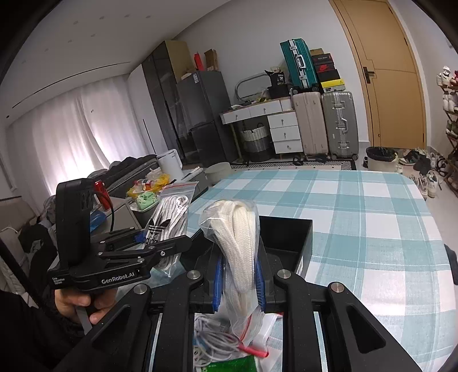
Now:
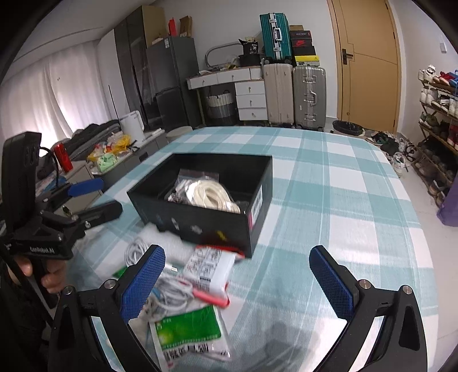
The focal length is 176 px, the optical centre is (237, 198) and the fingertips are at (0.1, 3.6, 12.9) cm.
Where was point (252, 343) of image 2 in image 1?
out of view
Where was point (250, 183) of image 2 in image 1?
[292, 245]
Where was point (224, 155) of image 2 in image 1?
[269, 220]
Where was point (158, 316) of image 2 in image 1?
[204, 362]
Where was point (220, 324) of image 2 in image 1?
[259, 370]
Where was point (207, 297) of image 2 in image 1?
[250, 349]
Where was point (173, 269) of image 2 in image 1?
[221, 326]
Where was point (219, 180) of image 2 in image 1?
[263, 244]
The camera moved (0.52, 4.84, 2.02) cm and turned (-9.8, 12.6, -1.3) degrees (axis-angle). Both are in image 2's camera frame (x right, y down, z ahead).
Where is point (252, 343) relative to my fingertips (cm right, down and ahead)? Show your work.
Same point in image 1: out of view, so can't triangulate
Depth: about 12.1 cm
Right of the camera: about 1.3 cm
Down from the camera: about 13.4 cm
Offset = (right, down, depth) - fingertips = (1.3, 13.4, 12.1) - (0.1, 3.6, 12.9) = (1.2, 9.8, -0.8) cm
Between the fingers? no
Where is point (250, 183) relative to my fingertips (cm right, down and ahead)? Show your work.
Same point in image 1: (292, 245)
Lens distortion: small
Without the rotation = (292, 245) rotated by (9.8, -12.6, 1.3) degrees = (250, 213)
Disparity in y = 213 - 183 = 30 px
Pixels from centre = 213 - 198 = 15 px
Depth = (focal length * move down - pixels from centre * move ahead) / disparity = (176 * 4.84 - 15 * 2.02) / 30 = (851.84 - 30.3) / 30 = 821.54 / 30 = 27.4 cm
Right of the camera = (x - centre x) * depth / focal length = (250 - 237) * 27.4 / 176 = 2.0 cm
Down from the camera = (y - centre y) * depth / focal length = (183 - 198) * 27.4 / 176 = -2.3 cm
Offset = (right, down, depth) - fingertips = (2.0, -2.3, 27.4) - (0.1, 3.6, 12.9) = (1.9, -5.9, 14.5) cm
Between the fingers? no
